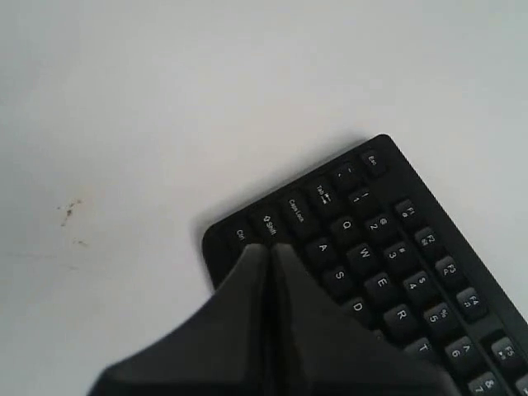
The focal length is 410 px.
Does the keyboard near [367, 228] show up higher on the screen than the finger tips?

Yes

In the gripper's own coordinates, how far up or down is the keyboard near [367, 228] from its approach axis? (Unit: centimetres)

Down 3.7 centimetres

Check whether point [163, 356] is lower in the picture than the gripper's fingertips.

Yes

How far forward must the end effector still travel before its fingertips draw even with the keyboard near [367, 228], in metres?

0.115 metres

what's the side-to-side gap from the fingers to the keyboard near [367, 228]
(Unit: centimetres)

Right 6.1 centimetres

